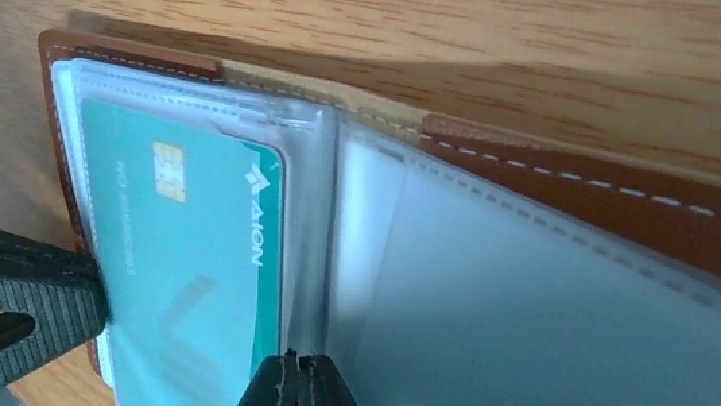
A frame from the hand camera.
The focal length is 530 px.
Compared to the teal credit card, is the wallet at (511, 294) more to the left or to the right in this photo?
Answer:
Right.
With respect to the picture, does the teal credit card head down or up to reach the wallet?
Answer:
Down.
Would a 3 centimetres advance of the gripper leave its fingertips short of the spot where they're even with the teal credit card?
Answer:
No.
